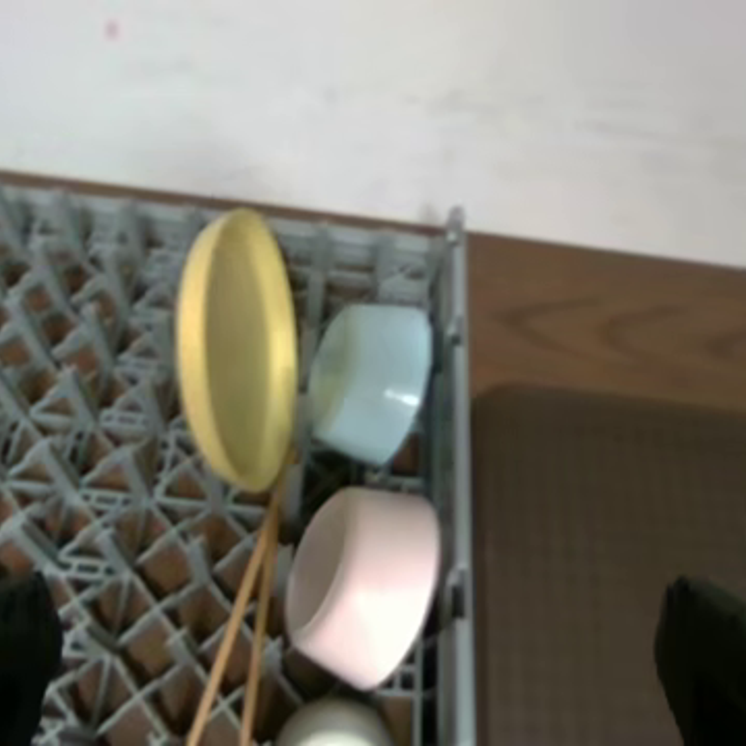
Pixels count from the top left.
<question>how far do the fingers have to go forward to get to the white bowl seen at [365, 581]
Answer in centimetres. Leave out the unit.</question>
<answer>20.6</answer>
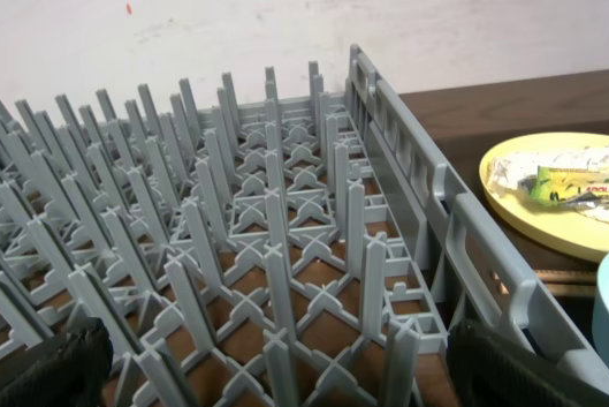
<question>how far do the fingers have to go forward to get to the plate seen at [570, 219]
Answer in centimetres. Leave out the unit.</question>
<answer>20.4</answer>
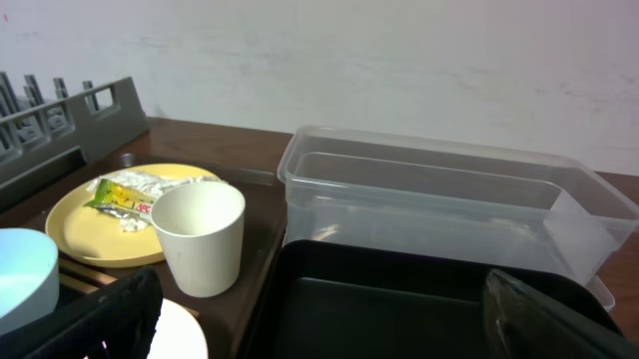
<question>how far do the fingers have to go forward to get to the wrapper seen at [126, 194]
Answer in centimetres. Leave out the unit.</question>
<answer>25.7</answer>
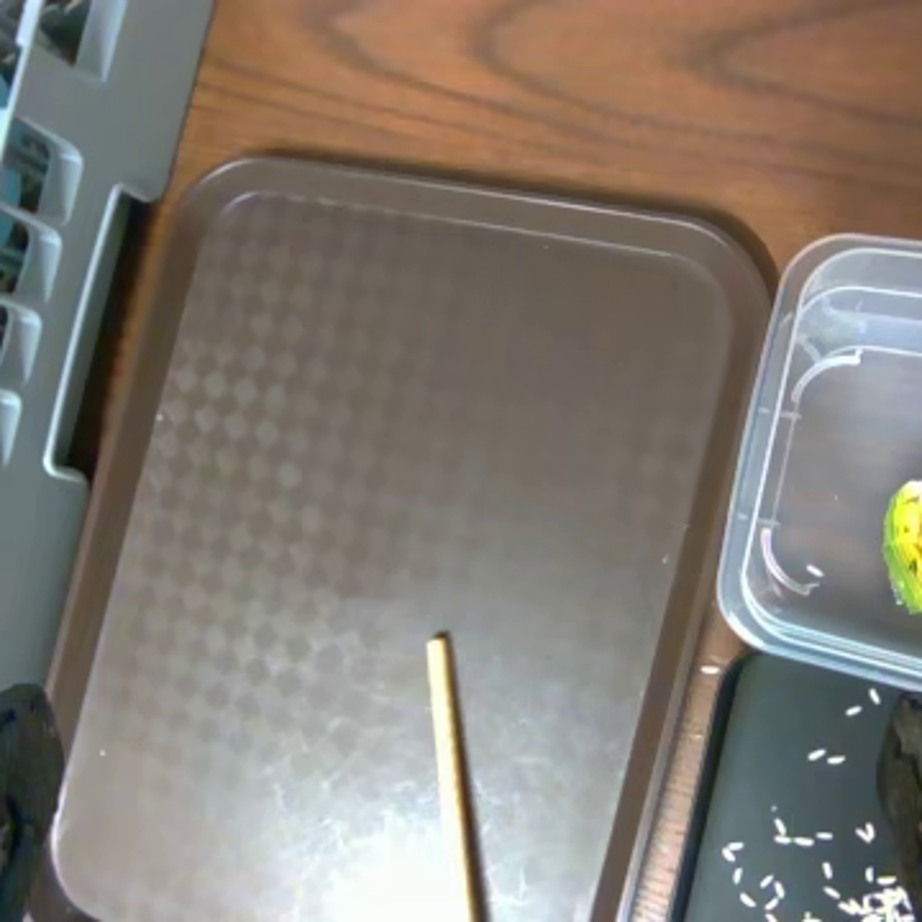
<question>how far do the fingers have to go forward to get to the chopstick seen at [454, 767]
Answer in centimetres. Leave out the unit.</question>
<answer>21.2</answer>
